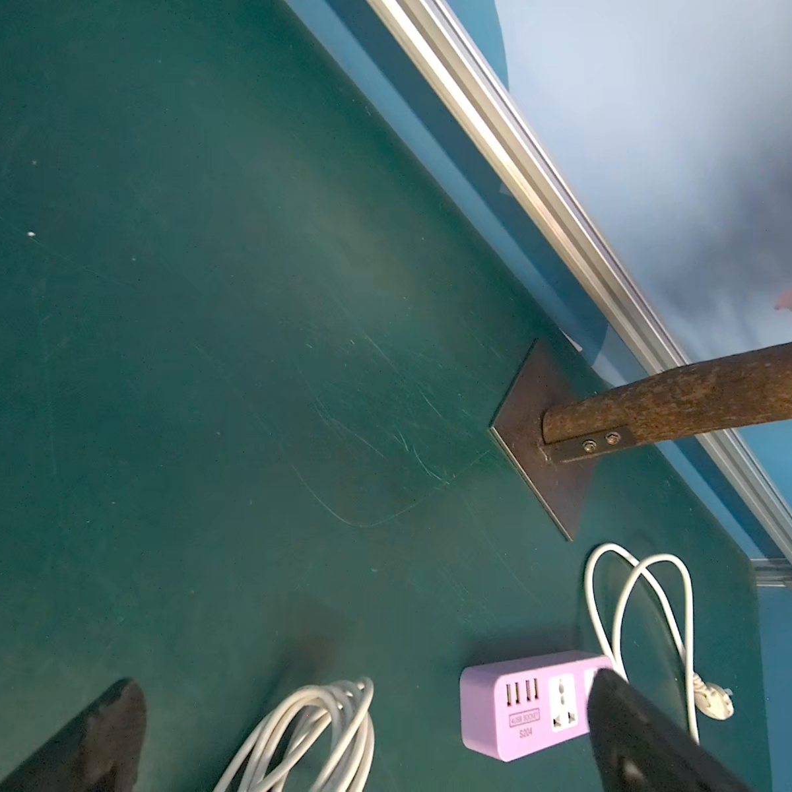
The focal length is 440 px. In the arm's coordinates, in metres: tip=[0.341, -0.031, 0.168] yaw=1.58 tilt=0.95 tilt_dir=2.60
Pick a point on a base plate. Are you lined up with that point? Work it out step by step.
Base plate: at (533, 443)
Going straight down, the gripper lands at: (173, 623)
Error right in the image ≈ 0.302 m
Error up in the image ≈ 0.129 m
Image right, in the arm's axes = (cos(yaw), sin(yaw)) = (cos(1.58), sin(1.58)) = (-0.009, 1.000)
Image up, in the arm's axes = (-sin(yaw), cos(yaw)) = (-1.000, -0.009)
Move = error right · image right + error up · image up = 0.302 · (-0.009, 1.000) + 0.129 · (-1.000, -0.009) = (-0.132, 0.301) m
New position = tip + move = (0.341, -0.031) + (-0.132, 0.301) = (0.209, 0.270) m
Length of the move = √((-0.132)² + 0.301²) = 0.329 m
Lined up (within 0.02 m)? 0.329 ≥ 0.02, so no
